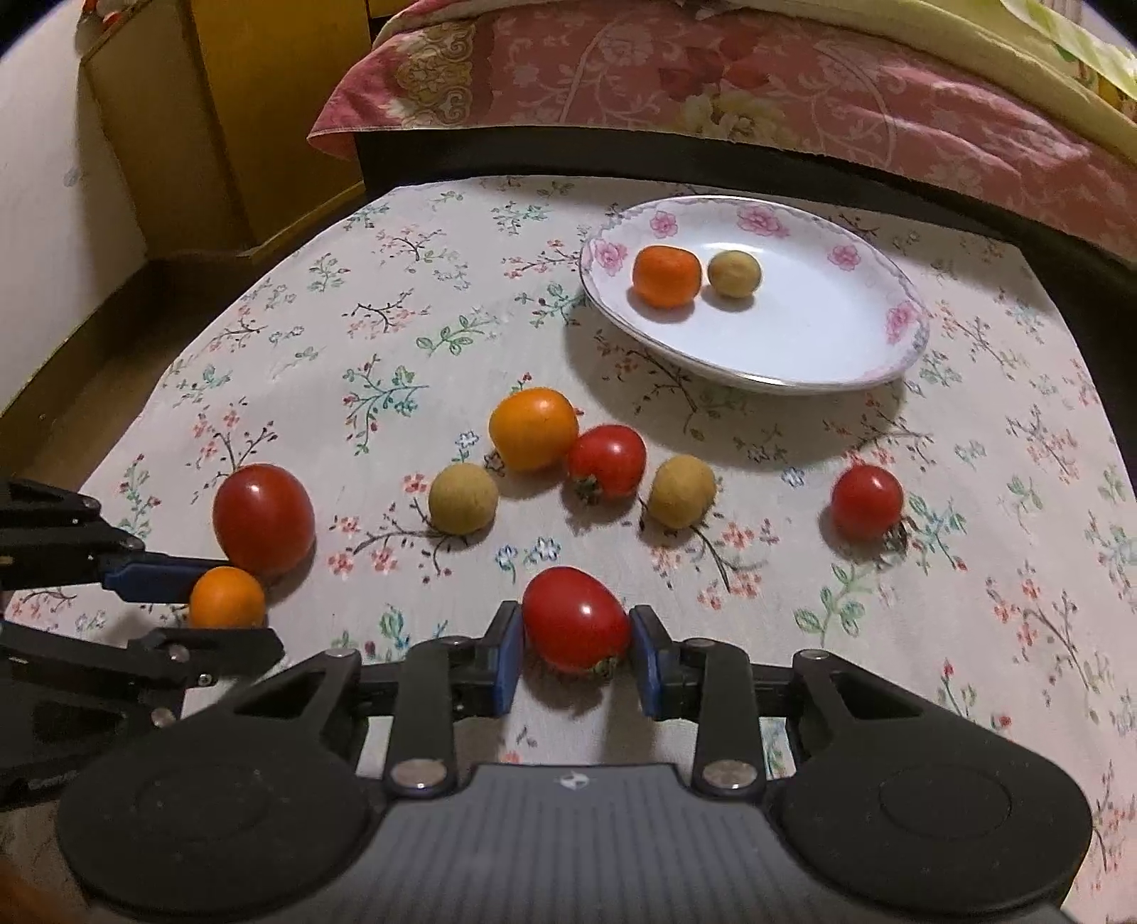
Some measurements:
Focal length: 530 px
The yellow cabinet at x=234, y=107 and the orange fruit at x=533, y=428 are 77.6 centimetres apart.
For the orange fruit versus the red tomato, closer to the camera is the red tomato.
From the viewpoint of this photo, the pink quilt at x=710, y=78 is 28.6 centimetres away.
